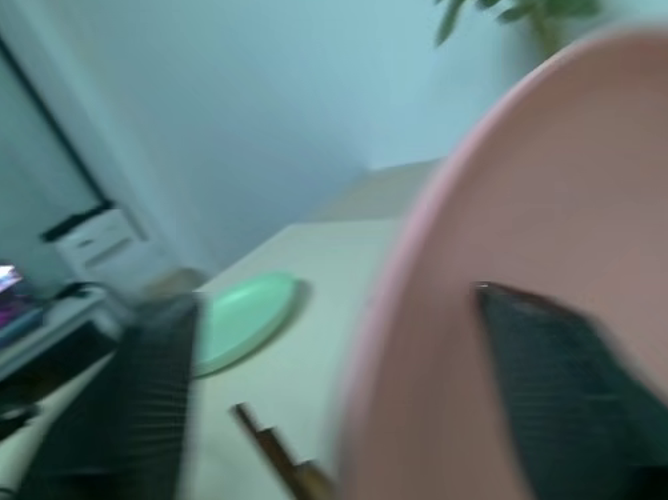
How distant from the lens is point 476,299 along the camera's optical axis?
0.287 feet

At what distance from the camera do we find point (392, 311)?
8.2cm

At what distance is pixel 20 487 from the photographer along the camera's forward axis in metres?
0.058

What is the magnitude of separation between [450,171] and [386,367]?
3.6 cm

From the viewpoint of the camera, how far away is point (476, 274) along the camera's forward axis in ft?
0.314

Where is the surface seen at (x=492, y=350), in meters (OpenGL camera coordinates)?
(0.025, -0.016, -0.086)

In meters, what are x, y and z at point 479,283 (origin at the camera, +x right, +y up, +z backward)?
(0.024, -0.006, -0.090)

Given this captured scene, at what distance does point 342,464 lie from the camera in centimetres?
7.4

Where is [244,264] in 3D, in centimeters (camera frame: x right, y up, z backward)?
(-15.0, -2.5, -87.2)

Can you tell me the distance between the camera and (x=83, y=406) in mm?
66

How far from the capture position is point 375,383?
0.255ft

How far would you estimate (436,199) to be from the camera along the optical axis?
0.090 metres

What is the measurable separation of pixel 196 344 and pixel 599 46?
3.80 inches

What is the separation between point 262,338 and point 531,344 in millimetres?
521

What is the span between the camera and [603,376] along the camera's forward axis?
71mm
